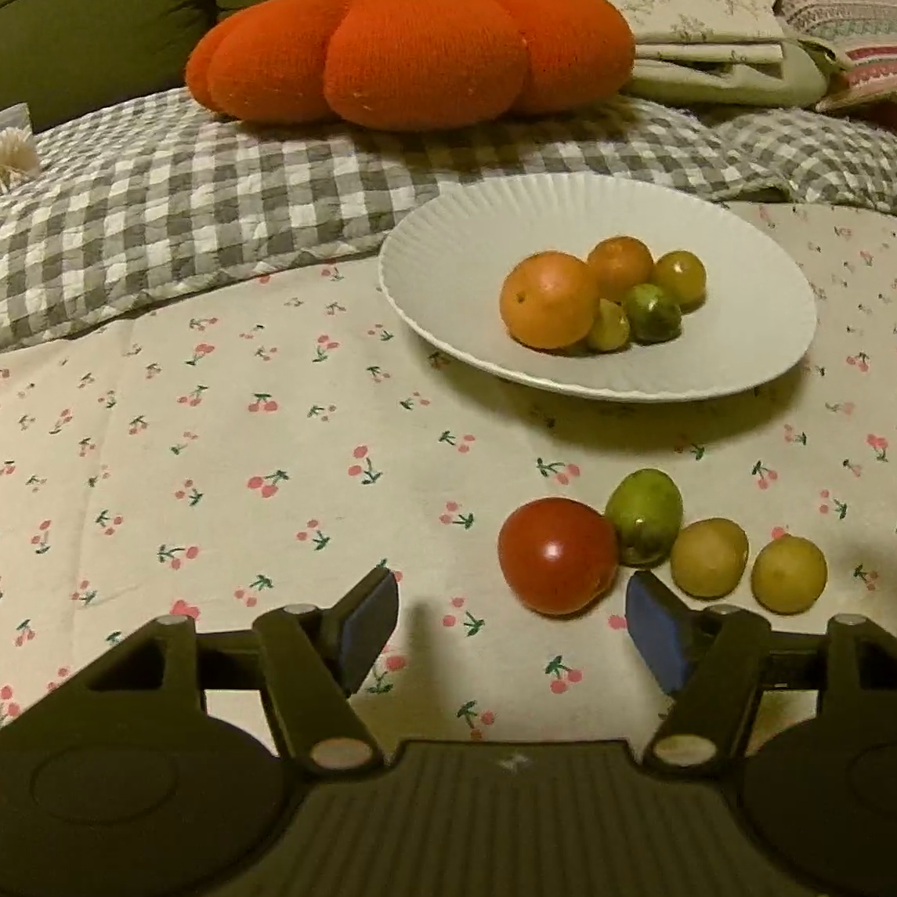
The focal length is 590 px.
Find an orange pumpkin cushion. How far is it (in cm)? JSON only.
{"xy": [413, 53], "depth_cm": 28.4}
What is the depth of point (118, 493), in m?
0.209
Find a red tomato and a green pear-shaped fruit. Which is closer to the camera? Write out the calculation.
Red tomato: at (557, 548), depth ≈ 16.9 cm
Green pear-shaped fruit: at (644, 510), depth ≈ 19.0 cm
Depths: 16.9 < 19.0
Closer to the camera: red tomato
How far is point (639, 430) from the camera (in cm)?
24.0
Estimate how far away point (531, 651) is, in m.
0.173
